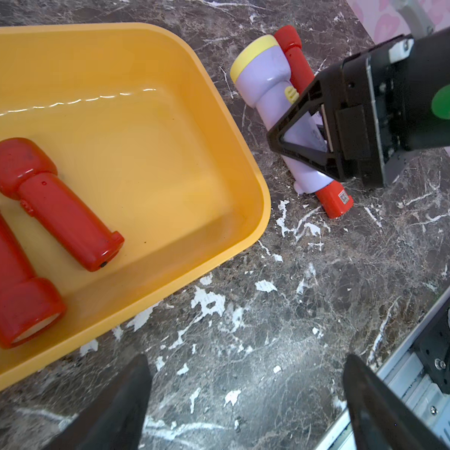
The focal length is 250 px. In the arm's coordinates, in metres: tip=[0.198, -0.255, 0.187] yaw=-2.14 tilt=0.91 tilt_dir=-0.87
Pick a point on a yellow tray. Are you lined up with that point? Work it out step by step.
Yellow tray: at (238, 148)
Going straight down, the gripper lands at: (183, 345)
Gap right in the picture ~ 0.032 m
Gap up in the picture ~ 0.177 m
Picture right, in the arm's axes = (cos(yaw), sin(yaw)) = (cos(-2.14), sin(-2.14)) = (-0.539, -0.842)
Picture up, in the arm's axes = (-sin(yaw), cos(yaw)) = (0.842, -0.539)
Move = gap right * picture right + gap up * picture up = 0.032 * (-0.539, -0.842) + 0.177 * (0.842, -0.539) = (0.132, -0.122) m
Target = tip + move = (0.198, -0.255) + (0.132, -0.122) = (0.330, -0.377) m
Length of the move = sqrt(0.132**2 + (-0.122)**2) = 0.180 m
Lined up (within 0.02 m)? 0.180 >= 0.02, so no
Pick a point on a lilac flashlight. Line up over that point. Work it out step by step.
Lilac flashlight: at (266, 92)
Going straight down, the gripper lands at: (183, 345)
Gap right in the picture ~ 0.030 m
Gap up in the picture ~ 0.177 m
Picture right, in the arm's axes = (cos(yaw), sin(yaw)) = (cos(-2.14), sin(-2.14)) = (-0.539, -0.842)
Picture up, in the arm's axes = (-sin(yaw), cos(yaw)) = (0.842, -0.539)
Move = gap right * picture right + gap up * picture up = 0.030 * (-0.539, -0.842) + 0.177 * (0.842, -0.539) = (0.133, -0.121) m
Target = tip + move = (0.198, -0.255) + (0.133, -0.121) = (0.331, -0.376) m
Length of the move = sqrt(0.133**2 + (-0.121)**2) = 0.180 m
Lined up before the move (within 0.02 m)? 0.180 >= 0.02, so no
